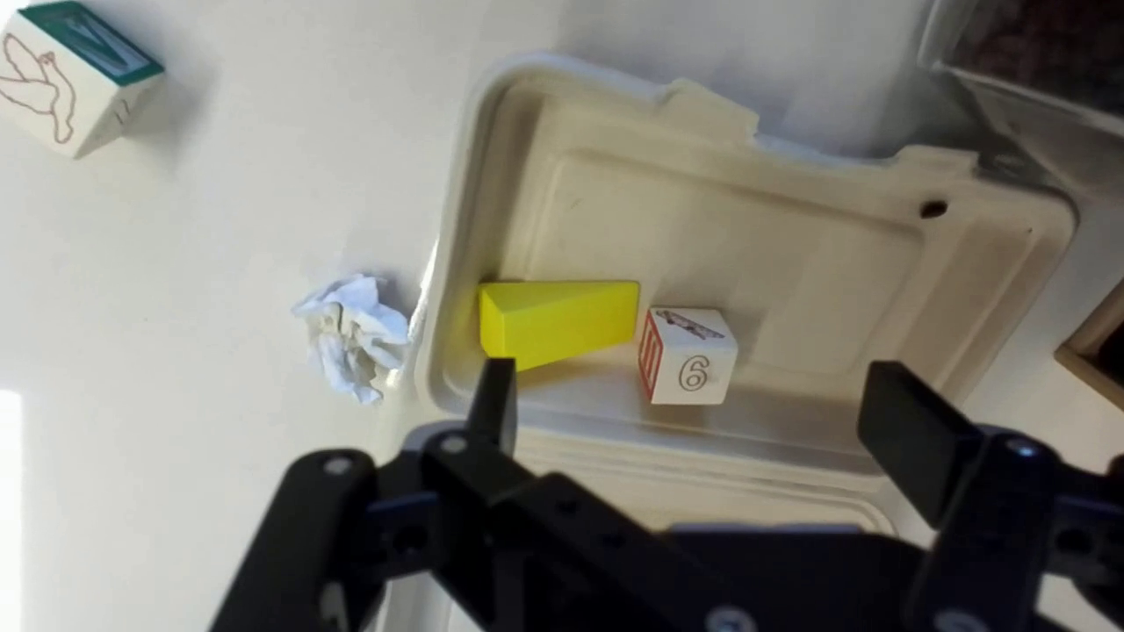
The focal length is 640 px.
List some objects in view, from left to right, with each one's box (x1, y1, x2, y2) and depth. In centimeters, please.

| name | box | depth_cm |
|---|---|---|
| white alphabet block | [0, 2, 163, 157] | 18.3 |
| crumpled white paper | [292, 273, 408, 404] | 24.3 |
| yellow block | [479, 282, 639, 370] | 24.5 |
| white alphabet block | [639, 307, 738, 405] | 24.7 |
| clear plastic container | [919, 0, 1124, 136] | 15.4 |

